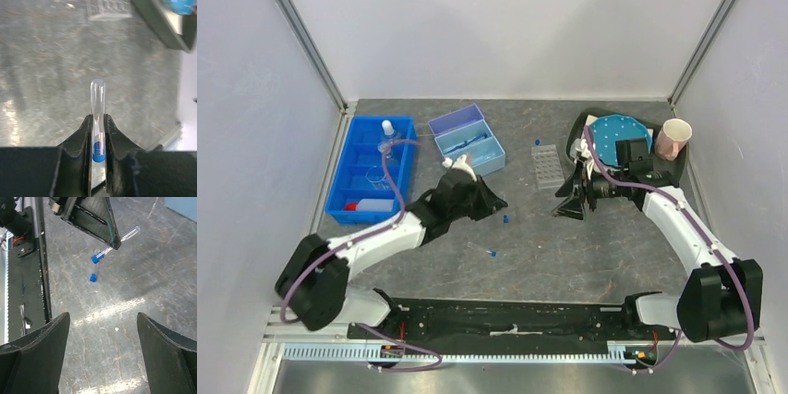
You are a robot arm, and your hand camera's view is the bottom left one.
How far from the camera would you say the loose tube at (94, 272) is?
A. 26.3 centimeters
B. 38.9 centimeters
B
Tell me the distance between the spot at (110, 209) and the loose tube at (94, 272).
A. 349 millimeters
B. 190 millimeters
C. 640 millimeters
B
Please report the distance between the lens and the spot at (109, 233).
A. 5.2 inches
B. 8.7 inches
B
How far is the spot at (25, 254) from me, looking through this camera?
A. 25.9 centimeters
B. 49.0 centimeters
B
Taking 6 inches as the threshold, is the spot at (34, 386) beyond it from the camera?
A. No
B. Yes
A
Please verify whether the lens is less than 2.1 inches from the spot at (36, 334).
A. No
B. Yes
A
